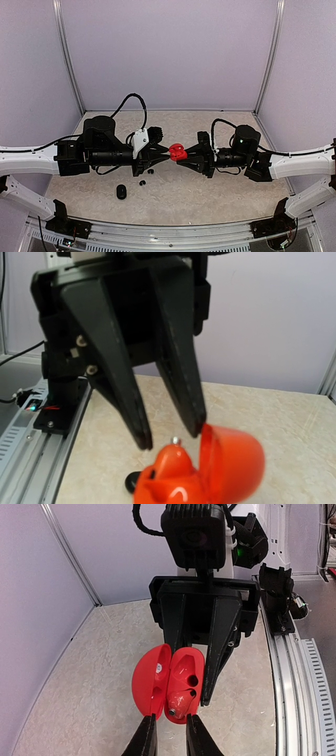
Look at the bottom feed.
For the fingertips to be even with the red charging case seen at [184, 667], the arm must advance 31 mm.
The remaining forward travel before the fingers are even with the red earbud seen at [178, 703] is 10 mm.
